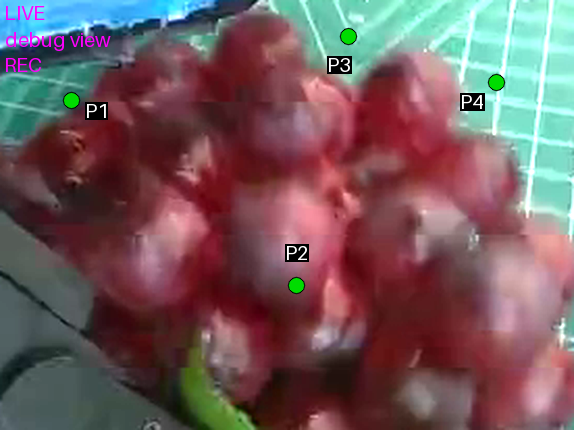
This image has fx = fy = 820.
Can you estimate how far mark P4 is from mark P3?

4.0cm

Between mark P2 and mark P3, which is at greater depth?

mark P3

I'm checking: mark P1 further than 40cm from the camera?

no

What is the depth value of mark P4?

20.3cm

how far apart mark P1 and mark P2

11.0cm

